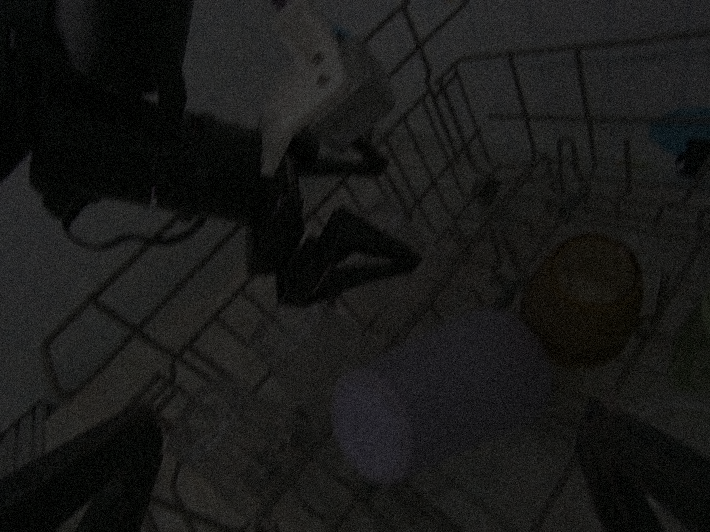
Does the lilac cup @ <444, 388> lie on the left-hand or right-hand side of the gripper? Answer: right
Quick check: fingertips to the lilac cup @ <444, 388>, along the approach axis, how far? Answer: approximately 10.4 centimetres
